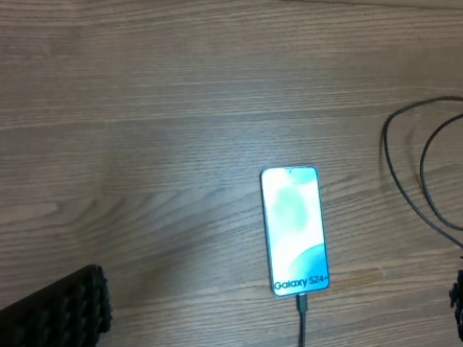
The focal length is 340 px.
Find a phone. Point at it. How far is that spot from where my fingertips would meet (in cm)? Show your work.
Where the fingertips would meet: pixel (268, 284), depth ≈ 9.5 cm
Phone: pixel (290, 183), depth ≈ 43.6 cm
Ahead = object depth − fingertip depth = 43.6 − 9.5 = 34.1 cm
Right of the fingertips ≈ 2.5 cm
Down from the fingertips ≈ -0.9 cm
Straight-line distance = √(ahead² + right² + down²) = √(34.1² + 2.5² + (-0.9)²) = 34.2 cm
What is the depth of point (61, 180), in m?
0.379
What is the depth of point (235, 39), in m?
0.454
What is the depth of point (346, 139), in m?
0.475
